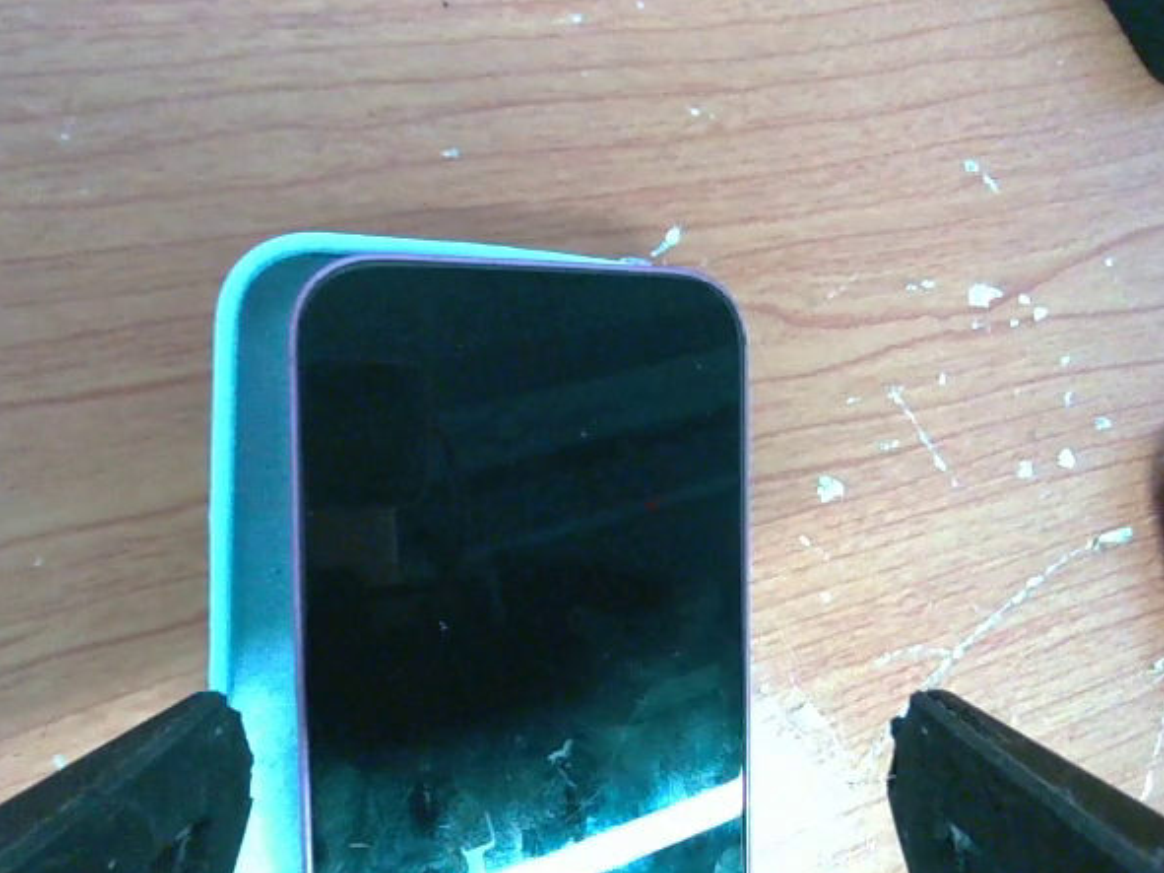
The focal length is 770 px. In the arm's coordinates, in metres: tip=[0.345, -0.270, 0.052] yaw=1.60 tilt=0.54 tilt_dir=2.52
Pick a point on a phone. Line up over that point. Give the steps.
Phone: at (518, 434)
Going straight down, the gripper lands at: (519, 688)
Offset right in the image ≈ 0.000 m
Offset up in the image ≈ 0.039 m
Image right, in the arm's axes = (cos(yaw), sin(yaw)) = (cos(1.60), sin(1.60)) = (-0.029, 1.000)
Image up, in the arm's axes = (-sin(yaw), cos(yaw)) = (-1.000, -0.029)
Move = offset right × image right + offset up × image up = 0.000 × (-0.029, 1.000) + 0.039 × (-1.000, -0.029) = (-0.039, -0.001) m
New position = tip + move = (0.345, -0.270) + (-0.039, -0.001) = (0.306, -0.271) m
Length of the move = √((-0.039)² + (-0.001)²) = 0.039 m
Already lined up (within 0.02 m)? 0.039 ≥ 0.02, so no
